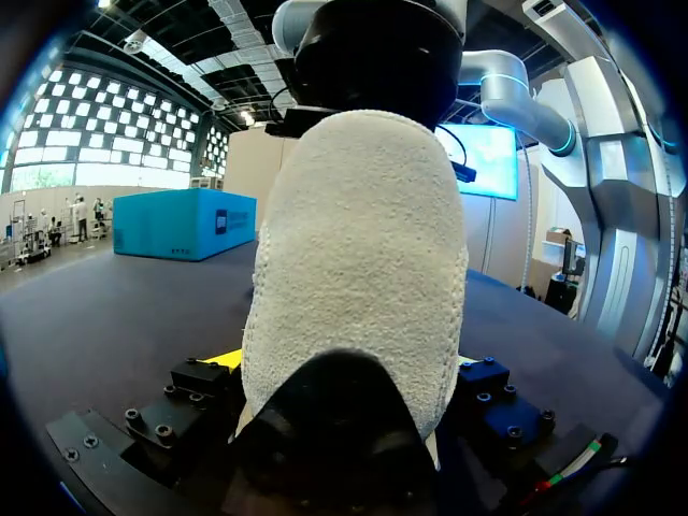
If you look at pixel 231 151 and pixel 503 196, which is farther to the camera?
pixel 231 151

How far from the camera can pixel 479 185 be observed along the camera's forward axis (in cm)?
154.3

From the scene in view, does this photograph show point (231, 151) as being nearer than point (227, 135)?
Yes

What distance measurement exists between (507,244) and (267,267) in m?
2.844

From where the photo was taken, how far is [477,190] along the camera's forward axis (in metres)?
1.562

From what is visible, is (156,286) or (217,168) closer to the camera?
(156,286)

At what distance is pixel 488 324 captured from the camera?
21.9 cm

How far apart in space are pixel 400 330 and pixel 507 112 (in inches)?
20.79

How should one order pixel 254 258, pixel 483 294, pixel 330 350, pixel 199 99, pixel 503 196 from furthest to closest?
pixel 199 99 > pixel 503 196 > pixel 254 258 > pixel 483 294 > pixel 330 350

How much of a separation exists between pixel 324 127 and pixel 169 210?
44.2 centimetres

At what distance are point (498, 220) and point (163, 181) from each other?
6.743 metres

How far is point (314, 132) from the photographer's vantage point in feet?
0.210

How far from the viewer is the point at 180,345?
5.23 inches

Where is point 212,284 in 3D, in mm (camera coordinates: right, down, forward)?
(-177, 29, 274)

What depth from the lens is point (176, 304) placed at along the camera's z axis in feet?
0.638

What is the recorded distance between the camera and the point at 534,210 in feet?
6.710

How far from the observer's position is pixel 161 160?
3888 millimetres

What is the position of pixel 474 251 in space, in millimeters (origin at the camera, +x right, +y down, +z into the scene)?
(1433, -130, 2162)

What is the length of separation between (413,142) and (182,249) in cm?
45.2

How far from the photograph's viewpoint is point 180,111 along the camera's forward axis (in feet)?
12.567

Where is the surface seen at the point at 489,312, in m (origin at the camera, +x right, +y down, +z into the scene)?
(0.197, 0.066, 0.253)

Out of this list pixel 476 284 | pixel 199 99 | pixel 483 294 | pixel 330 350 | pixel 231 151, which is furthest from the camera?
pixel 199 99

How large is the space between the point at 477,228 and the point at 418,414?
252.7 cm
